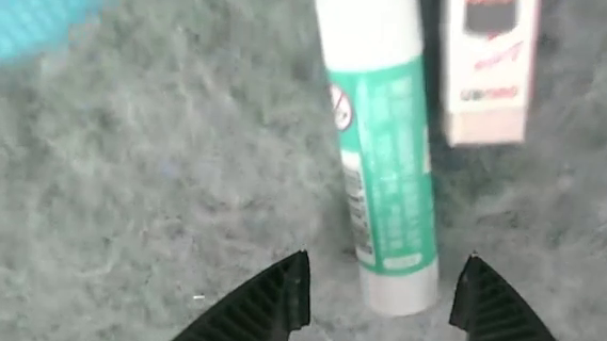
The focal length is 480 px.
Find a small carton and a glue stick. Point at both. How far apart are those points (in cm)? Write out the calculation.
Small carton: at (492, 34), depth: about 9.5 cm
Glue stick: at (380, 150), depth: about 10.3 cm
Difference in the image plane: about 3.1 cm
Depth difference = 10.3 - 9.5 = 0.8 cm
Distance = sqrt(difference in the image plane^2 + depth difference^2) = sqrt(3.1^2 + 0.8^2) = 3.2 cm
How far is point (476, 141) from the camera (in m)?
0.105
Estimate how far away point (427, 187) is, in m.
0.111
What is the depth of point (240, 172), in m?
0.125
